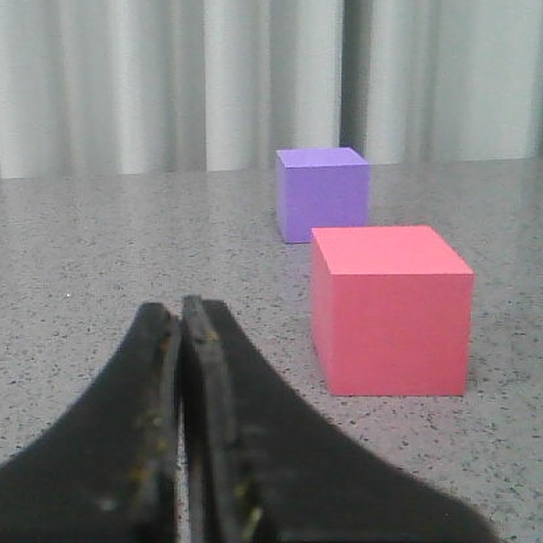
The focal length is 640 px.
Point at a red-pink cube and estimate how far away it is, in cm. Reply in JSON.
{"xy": [390, 289], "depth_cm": 28.0}
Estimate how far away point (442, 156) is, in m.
0.74
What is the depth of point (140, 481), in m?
0.06
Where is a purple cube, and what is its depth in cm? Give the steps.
Pixel: (323, 181)
Edge pixels: (278, 195), (367, 195)
Span in the image = 367 - 278 = 89 px
Actual span ≈ 6.4 cm
Depth = focal length × actual span / span in the image = 640 × 6.4 / 89 = 46.0 cm
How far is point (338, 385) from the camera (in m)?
0.29
